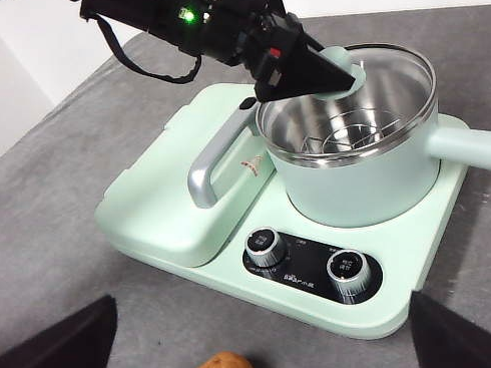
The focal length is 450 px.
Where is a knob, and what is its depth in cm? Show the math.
Position in the image: (265, 244)
Edges: (253, 230), (276, 263)
Apparent span = sqrt((276 - 253)**2 + (263 - 230)**2) = 40 px
True span ~ 3.8 cm
Distance = focal length * true span / apparent span = 450 * 3.8 / 40 = 42.8 cm
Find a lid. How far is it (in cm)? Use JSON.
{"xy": [318, 131], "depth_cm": 43.4}
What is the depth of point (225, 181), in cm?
45.4
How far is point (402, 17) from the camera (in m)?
0.733
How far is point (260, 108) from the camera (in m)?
0.420
